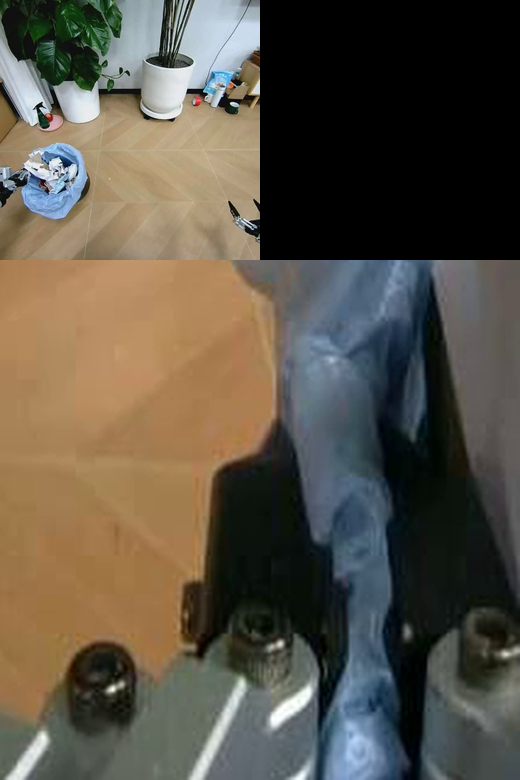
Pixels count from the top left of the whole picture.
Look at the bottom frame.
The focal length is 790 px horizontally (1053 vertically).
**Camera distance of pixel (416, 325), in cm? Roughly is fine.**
Pixel (416, 325) sits about 10 centimeters away.

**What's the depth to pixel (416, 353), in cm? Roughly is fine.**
I'd say 11 centimeters.

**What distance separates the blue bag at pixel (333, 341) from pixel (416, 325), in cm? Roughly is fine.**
Roughly 1 centimeter in a straight line.

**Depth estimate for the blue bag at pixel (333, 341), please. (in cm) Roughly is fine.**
The camera is 10 centimeters from the blue bag at pixel (333, 341).

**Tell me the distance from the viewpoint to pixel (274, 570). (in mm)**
Maybe 99 millimeters.

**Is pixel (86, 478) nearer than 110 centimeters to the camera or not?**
yes

